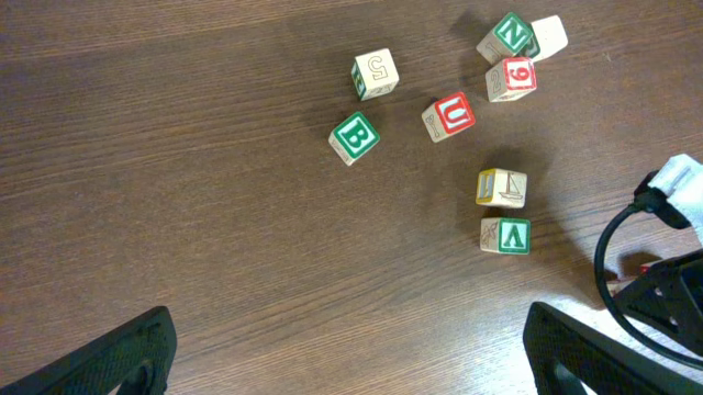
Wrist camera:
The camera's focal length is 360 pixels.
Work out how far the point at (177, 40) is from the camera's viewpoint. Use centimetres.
30.5

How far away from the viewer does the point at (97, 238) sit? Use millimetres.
282

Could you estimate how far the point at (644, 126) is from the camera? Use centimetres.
37.2

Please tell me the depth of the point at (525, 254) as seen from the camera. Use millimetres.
306

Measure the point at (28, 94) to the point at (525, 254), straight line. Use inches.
17.0

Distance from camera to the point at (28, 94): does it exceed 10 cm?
yes

